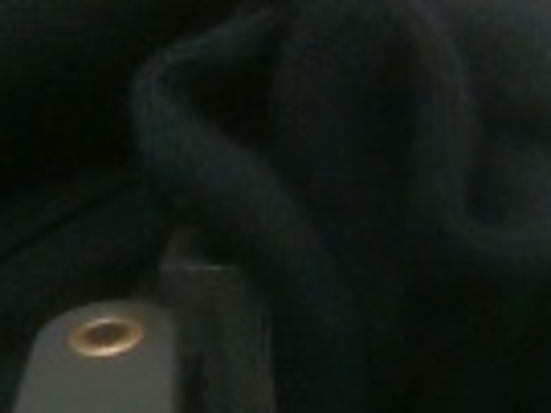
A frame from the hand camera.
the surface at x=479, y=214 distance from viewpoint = 8 centimeters
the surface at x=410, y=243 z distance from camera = 8 centimeters
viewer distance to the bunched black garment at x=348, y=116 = 8 centimeters
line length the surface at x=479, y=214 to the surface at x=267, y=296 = 2 centimeters
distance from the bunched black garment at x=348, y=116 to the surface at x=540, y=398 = 3 centimeters
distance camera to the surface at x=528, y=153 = 8 centimeters
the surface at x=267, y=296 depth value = 8 centimeters
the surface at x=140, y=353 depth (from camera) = 7 centimeters
